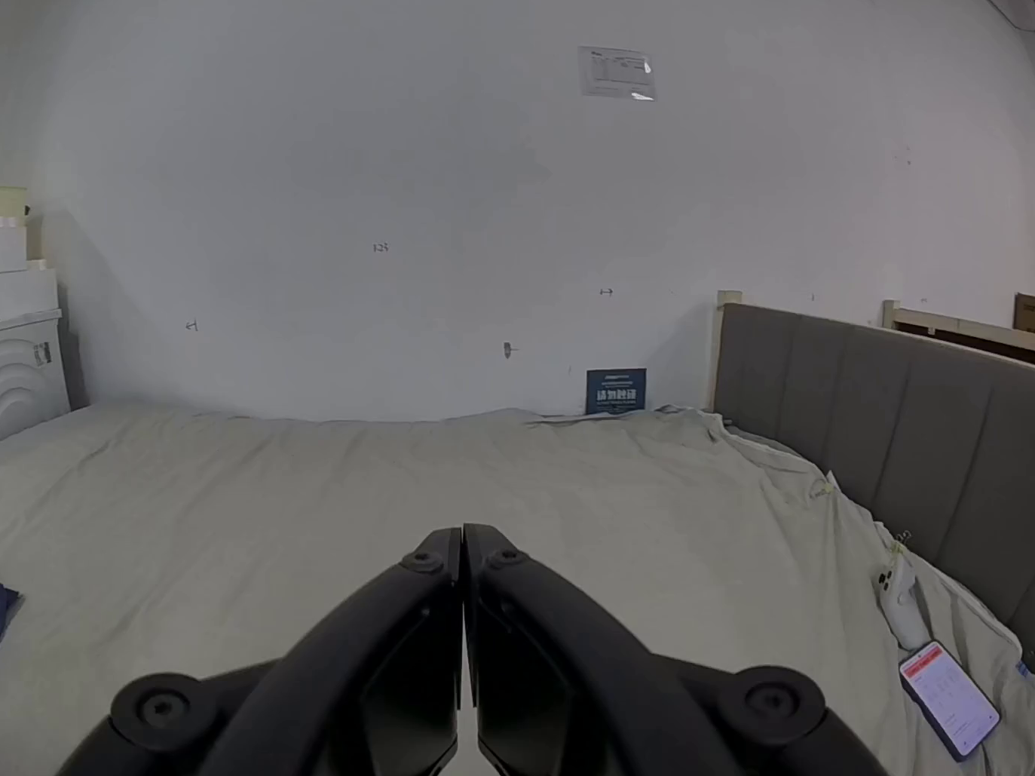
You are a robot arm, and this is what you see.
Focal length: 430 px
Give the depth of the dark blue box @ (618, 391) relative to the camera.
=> approximately 1159 mm
